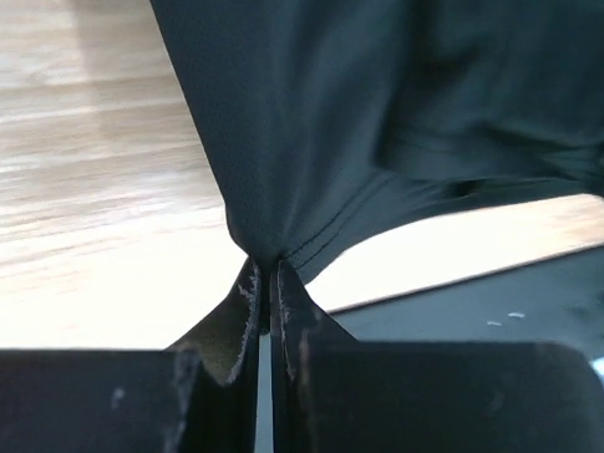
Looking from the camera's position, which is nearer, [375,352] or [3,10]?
[375,352]

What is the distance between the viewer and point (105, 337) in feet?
0.711

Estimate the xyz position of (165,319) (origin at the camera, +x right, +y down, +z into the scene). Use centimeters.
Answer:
(-6.3, 4.3, 22.4)

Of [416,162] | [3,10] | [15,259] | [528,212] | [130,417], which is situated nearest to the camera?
[130,417]

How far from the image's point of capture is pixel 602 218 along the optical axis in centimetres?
31.2

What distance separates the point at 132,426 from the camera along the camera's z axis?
0.031 metres

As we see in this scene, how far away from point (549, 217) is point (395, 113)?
14.3 cm

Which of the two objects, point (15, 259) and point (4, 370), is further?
point (15, 259)

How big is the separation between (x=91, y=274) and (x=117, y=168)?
0.048m

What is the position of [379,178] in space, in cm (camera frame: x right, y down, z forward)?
(3.4, -2.1, 21.7)

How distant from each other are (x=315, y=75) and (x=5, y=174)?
0.120 m

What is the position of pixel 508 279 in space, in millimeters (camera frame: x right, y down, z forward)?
(125, 32, 301)

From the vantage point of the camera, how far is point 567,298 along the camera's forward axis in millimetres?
331

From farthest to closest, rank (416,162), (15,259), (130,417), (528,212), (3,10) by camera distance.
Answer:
1. (528,212)
2. (416,162)
3. (15,259)
4. (3,10)
5. (130,417)

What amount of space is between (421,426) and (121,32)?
168 millimetres

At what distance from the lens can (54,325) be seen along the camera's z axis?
0.205 metres

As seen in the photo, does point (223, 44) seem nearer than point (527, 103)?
Yes

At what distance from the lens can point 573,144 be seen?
21.2cm

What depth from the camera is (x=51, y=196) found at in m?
0.180

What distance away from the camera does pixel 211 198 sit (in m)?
0.205

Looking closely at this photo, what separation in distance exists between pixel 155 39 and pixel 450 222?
0.174 meters

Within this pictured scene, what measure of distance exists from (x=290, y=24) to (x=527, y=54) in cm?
10.7

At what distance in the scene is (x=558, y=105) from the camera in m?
0.215
